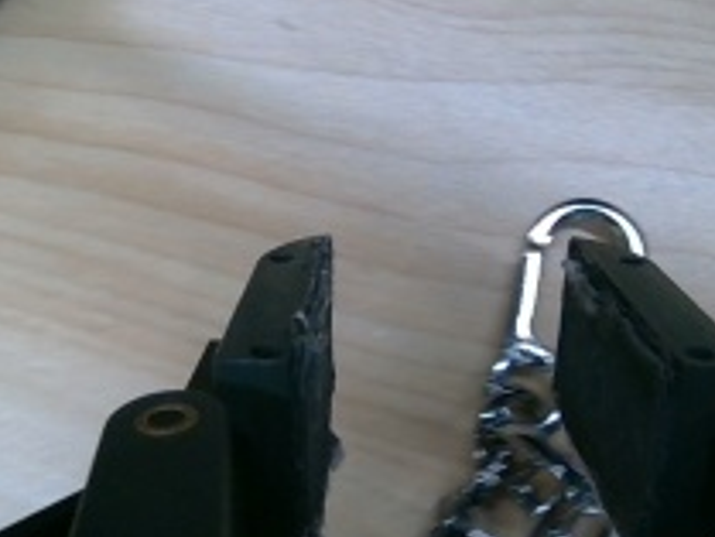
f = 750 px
> please estimate depth for point (169,46)
In metres, please. Digits only.
0.148
> How far from the camera would you say the keychain is? In metres, please. Digits only.
0.133
> Give the depth of point (128,159) relative to the camera. In metres, please. Digits only.
0.146
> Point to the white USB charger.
Not in this picture
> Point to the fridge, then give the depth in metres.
Fridge not found
